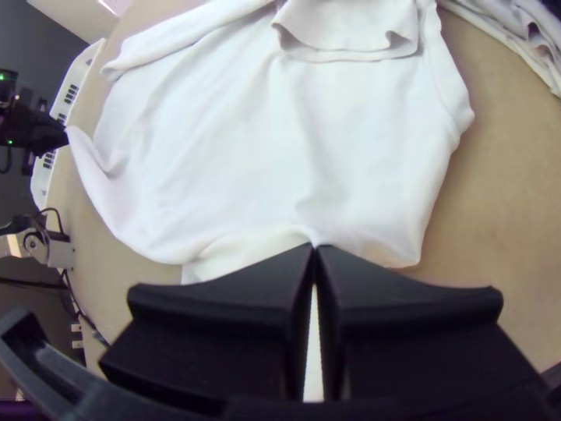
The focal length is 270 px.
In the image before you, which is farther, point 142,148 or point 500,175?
point 142,148

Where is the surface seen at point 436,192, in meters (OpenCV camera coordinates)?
(0.108, -0.010, 0.163)

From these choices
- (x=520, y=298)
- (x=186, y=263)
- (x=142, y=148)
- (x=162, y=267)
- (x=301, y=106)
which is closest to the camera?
(x=520, y=298)

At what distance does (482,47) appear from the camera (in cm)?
15.7

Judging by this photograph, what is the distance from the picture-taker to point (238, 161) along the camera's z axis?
0.241 m

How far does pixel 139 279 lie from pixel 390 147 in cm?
32.2

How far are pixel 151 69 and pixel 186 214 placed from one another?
282 millimetres

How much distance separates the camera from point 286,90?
0.229 m

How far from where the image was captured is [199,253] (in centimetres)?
23.9

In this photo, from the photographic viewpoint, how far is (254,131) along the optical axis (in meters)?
0.239

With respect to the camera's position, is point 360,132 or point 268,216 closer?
point 360,132

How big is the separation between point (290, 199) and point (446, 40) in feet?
0.681

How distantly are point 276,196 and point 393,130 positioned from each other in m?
0.107

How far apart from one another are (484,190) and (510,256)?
2.18 inches

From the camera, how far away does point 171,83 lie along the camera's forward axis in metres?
0.319

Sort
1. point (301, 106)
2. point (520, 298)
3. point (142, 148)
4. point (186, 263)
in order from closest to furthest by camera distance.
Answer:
point (520, 298) < point (301, 106) < point (186, 263) < point (142, 148)

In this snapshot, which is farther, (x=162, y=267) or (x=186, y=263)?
(x=162, y=267)

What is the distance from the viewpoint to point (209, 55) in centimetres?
30.0

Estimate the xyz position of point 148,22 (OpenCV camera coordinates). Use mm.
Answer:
(-322, -407, 442)

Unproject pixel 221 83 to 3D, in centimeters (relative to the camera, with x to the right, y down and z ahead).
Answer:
(-7.1, -14.1, 27.6)

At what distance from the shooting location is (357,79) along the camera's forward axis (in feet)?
0.669

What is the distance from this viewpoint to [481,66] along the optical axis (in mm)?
158

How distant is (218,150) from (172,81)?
0.161 m
